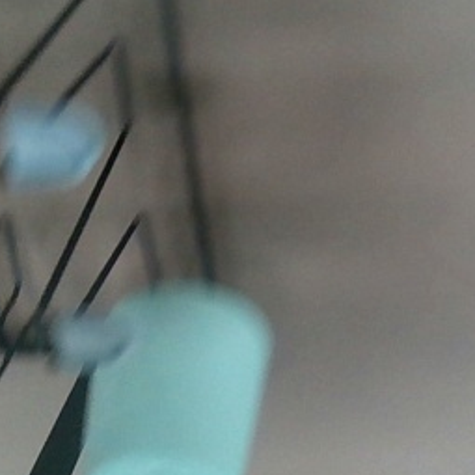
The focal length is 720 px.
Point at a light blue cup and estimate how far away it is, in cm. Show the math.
Pixel: (172, 407)
Endpoints: (90, 400), (252, 433)
Size in pixels = sqrt((252 - 90)^2 + (433 - 400)^2) = 165 px
Actual size ≈ 6.5 cm
Depth = focal length * actual size / size in pixels = 720 * 6.5 / 165 = 28.4 cm
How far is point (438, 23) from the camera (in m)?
0.320
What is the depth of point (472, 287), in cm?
38.8
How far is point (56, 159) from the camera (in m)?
0.197
